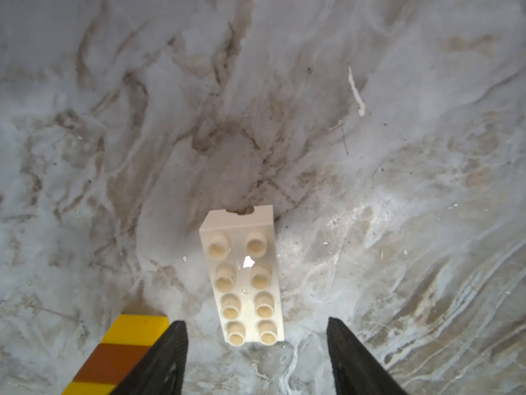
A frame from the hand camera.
Q: Which of the white studded lego brick at 238,237 or the yellow lego brick at 133,329 is nearest the gripper's fingertips?
A: The white studded lego brick
